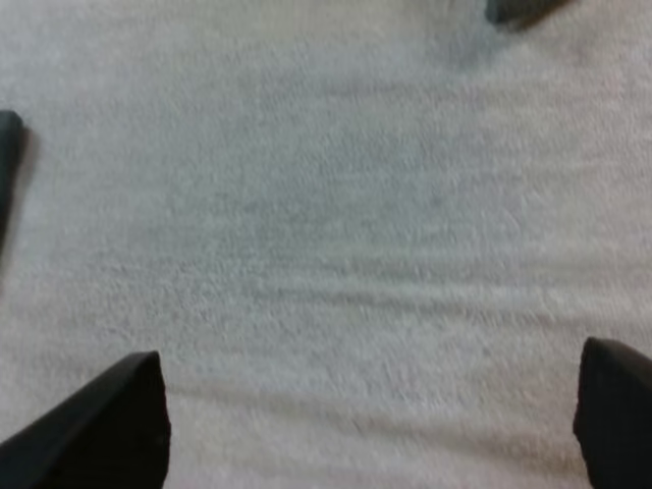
Give the depth of the point at <334, 243> relative to the camera. Answer: Somewhere near 40.1 cm.
If you measured straight from the point at <182, 66> to the point at <195, 324> with a ruler, what would you get? Answer: I get 21.4 cm.
Farther one, the point at <182, 66> or the point at <248, 333>? Answer: The point at <182, 66> is further.
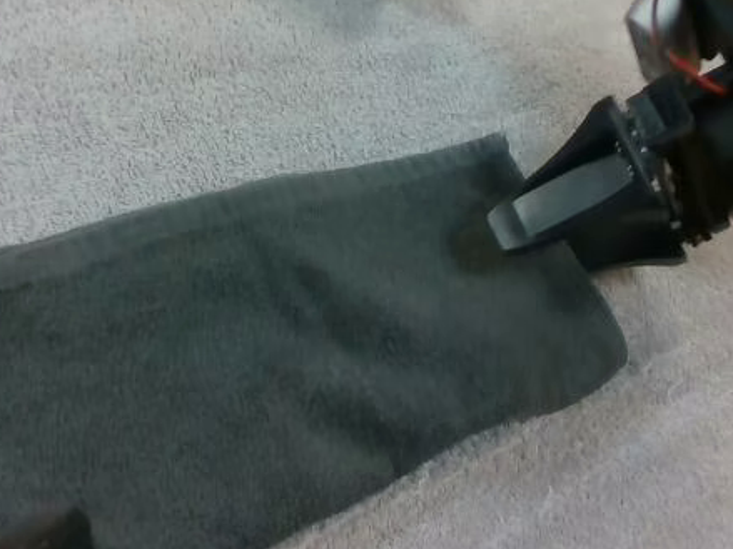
Give the depth of the point at <675, 279> relative to the camera. Answer: Somewhere near 52.7 cm.
If you measured straight from the point at <570, 533> to the point at <359, 332> with a ruler, what would you get? Answer: I get 12.1 cm.
